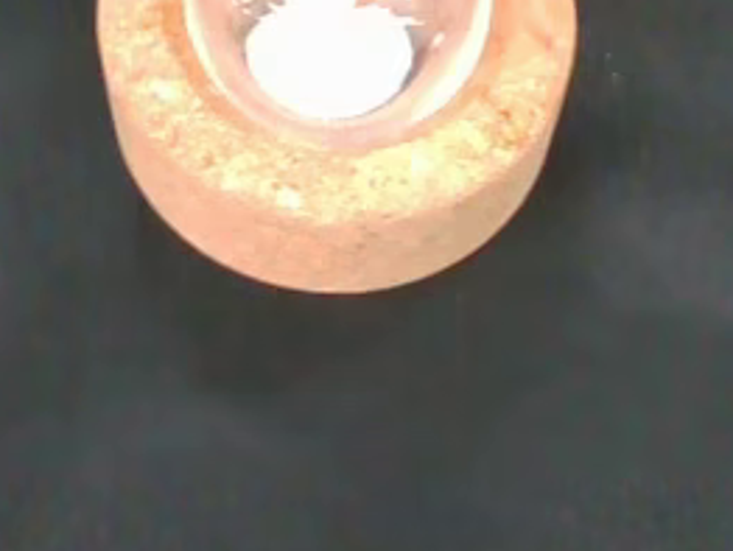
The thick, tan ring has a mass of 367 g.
Q1. Depth reading at point (611, 356) in millimeters? Return JSON.
A1. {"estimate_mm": 291}

Q2. Where along the depth axis is point (560, 406), counting from the camera in millimeters? Return JSON.
A2. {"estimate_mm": 286}

Q3. What distance is the flask at (325, 6) from the camera at in millimeters? Return JSON.
A3. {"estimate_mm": 265}

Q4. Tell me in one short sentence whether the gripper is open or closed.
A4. No part of the gripper is visible, so I can't tell whether it is open or closed.

Q5. How far would I have to move to get from point (611, 356) to the flask at (325, 6) in a straight line in millimeters? Return JSON.
A5. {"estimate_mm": 78}

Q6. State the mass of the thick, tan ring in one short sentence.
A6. The thick, tan ring has a mass of 367 g.

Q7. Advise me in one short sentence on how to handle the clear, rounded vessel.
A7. Grip it gently and keep it upright, as it looks like fragile glass and its contents could spill.

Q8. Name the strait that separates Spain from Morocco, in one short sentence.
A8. The Strait of Gibraltar separates Spain from Morocco.

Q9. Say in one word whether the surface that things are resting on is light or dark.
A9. Dark

